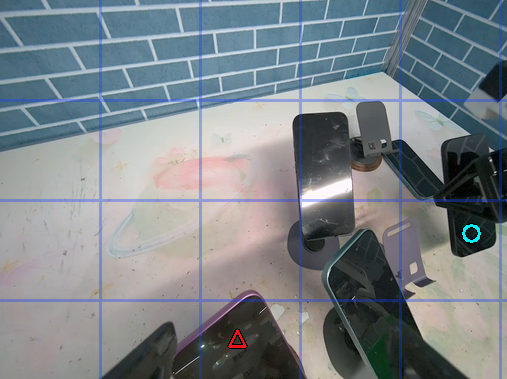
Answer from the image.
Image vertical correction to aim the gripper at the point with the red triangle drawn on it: down
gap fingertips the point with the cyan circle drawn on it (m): 0.304
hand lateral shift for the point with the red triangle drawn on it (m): left: 0.028
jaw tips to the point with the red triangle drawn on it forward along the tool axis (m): 0.035
